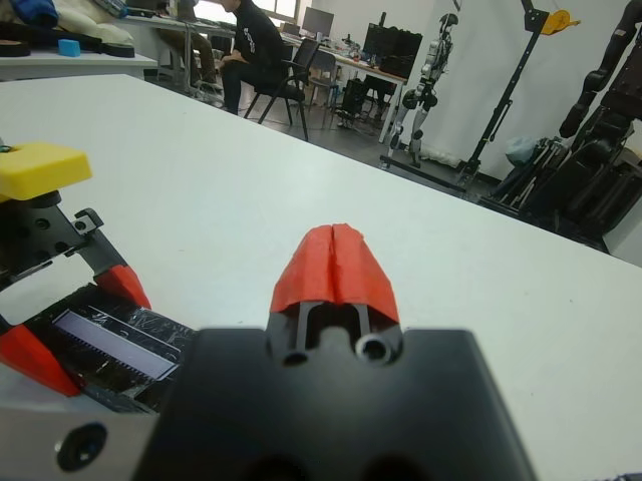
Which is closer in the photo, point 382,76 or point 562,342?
point 562,342

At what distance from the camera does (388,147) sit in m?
3.558

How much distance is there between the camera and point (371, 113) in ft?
14.253

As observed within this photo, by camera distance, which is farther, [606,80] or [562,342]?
[606,80]

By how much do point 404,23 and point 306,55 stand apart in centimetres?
171.8

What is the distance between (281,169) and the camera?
0.516 meters

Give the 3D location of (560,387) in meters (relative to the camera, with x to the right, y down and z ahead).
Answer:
(0.207, 0.116, 0.267)

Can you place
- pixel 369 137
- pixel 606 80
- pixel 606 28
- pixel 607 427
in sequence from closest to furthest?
pixel 607 427
pixel 606 80
pixel 606 28
pixel 369 137

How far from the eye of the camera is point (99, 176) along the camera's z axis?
0.369 m

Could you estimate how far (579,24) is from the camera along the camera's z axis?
236.5cm

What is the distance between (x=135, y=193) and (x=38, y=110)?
0.334m

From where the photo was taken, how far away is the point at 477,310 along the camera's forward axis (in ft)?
1.083

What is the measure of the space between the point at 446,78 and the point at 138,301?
354.8 cm

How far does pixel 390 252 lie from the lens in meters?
0.383

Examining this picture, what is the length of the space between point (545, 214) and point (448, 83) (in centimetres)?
188.5

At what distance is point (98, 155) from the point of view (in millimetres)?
412

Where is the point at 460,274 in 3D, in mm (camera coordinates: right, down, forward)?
(165, 19, 380)

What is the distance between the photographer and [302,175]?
20.29 inches

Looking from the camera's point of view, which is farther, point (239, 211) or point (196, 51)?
point (196, 51)

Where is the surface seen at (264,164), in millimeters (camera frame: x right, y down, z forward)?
(-114, -163, 516)

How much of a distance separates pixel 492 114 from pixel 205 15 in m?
3.193

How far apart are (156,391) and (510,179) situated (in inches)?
125.30

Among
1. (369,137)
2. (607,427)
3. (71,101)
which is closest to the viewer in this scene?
(607,427)
